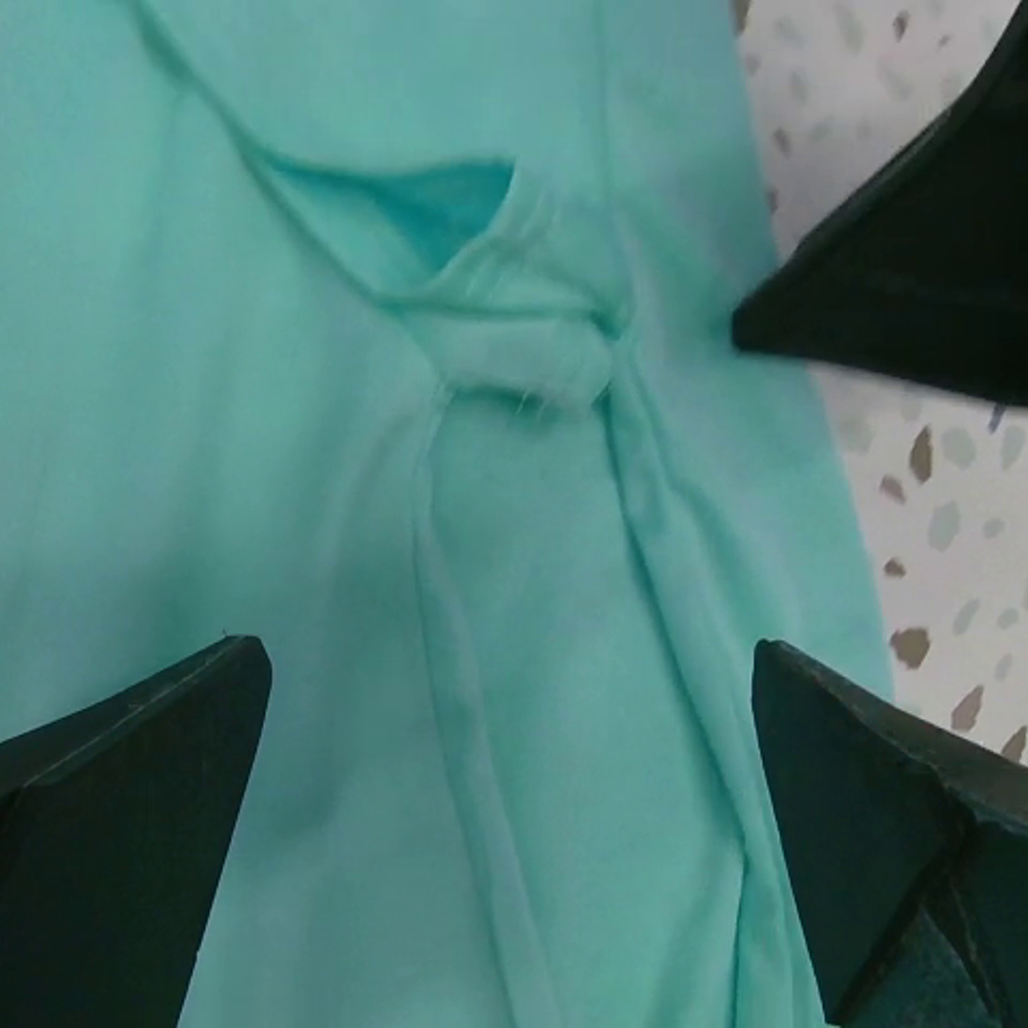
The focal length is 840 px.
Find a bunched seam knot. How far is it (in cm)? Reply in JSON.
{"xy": [536, 354], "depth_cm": 23.2}
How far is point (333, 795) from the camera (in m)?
0.205
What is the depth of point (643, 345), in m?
0.251
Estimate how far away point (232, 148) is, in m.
0.201
